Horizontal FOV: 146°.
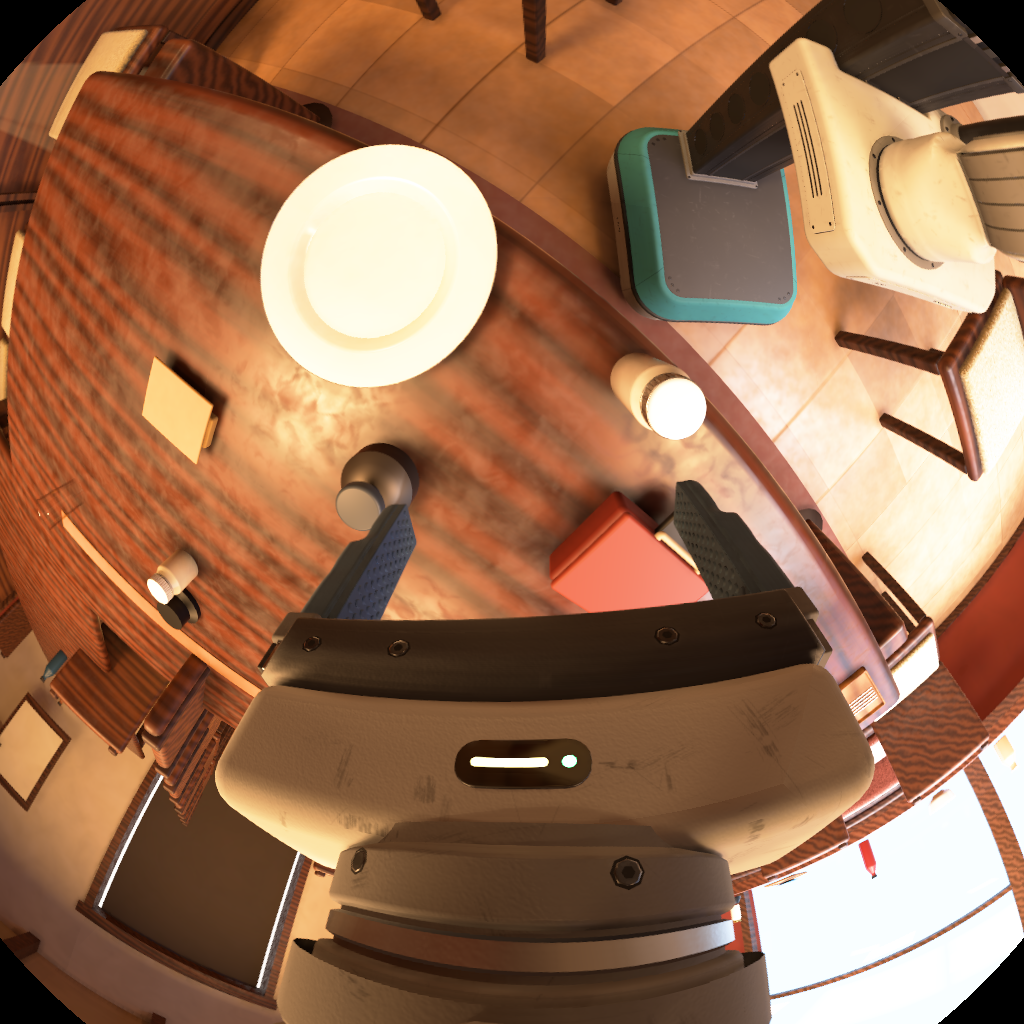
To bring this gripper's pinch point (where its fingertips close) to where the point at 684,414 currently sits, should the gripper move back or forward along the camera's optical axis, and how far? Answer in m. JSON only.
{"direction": "forward", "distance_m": 0.102}

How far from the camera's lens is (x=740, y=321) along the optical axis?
2.628 ft

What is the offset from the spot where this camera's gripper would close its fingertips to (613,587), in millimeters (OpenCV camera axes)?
(99, 82, 261)

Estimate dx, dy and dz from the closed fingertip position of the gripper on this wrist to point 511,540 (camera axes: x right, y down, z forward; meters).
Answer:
(-0.013, 0.033, 0.313)

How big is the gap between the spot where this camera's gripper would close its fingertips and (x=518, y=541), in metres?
0.315

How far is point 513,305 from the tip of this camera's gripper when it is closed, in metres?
0.276

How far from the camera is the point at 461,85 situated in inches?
26.71

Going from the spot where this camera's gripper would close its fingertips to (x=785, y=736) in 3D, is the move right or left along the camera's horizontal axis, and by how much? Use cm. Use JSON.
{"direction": "right", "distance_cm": 2.8}

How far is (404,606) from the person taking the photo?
0.540m

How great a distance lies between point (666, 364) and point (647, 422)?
0.053m

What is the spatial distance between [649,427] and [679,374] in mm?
51

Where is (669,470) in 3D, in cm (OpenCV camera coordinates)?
(17.5, -4.6, 42.2)

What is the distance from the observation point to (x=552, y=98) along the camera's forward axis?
2.279 feet

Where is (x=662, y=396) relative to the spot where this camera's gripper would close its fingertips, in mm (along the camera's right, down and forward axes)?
(94, -82, 97)

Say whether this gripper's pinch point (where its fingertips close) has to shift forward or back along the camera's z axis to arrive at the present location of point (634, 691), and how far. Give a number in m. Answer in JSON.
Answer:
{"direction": "back", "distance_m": 0.104}

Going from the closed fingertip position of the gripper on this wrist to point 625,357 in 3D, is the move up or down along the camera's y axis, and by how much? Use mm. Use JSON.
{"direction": "up", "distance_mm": 149}

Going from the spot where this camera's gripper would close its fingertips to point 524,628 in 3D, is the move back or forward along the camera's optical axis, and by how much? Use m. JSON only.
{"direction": "back", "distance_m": 0.089}

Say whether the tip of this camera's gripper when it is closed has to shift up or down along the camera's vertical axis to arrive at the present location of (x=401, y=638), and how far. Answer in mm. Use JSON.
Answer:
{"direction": "down", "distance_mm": 25}

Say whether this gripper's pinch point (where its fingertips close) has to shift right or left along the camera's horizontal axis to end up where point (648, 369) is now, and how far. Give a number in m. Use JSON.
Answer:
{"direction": "right", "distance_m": 0.093}

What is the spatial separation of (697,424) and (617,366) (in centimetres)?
12.2
